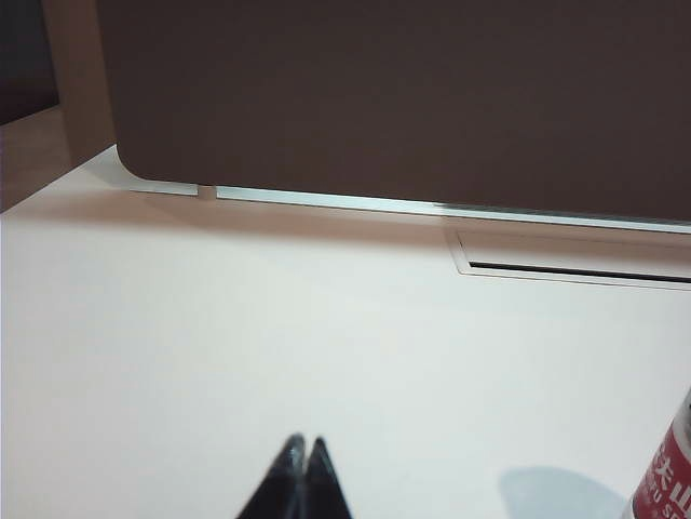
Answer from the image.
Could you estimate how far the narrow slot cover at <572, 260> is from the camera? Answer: 552mm or so.
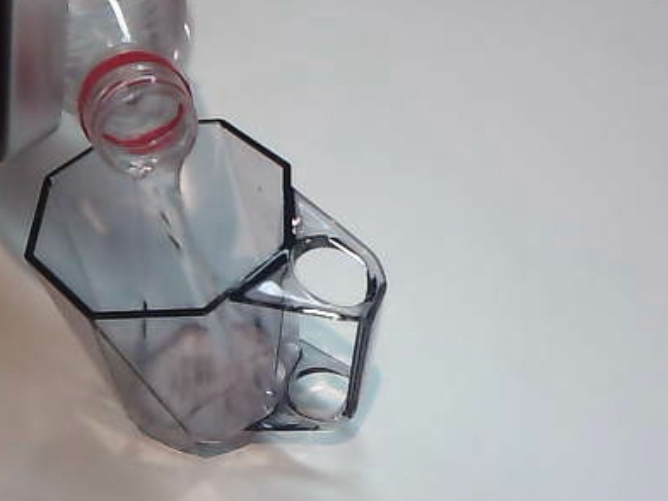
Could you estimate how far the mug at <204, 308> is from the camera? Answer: 203mm or so.
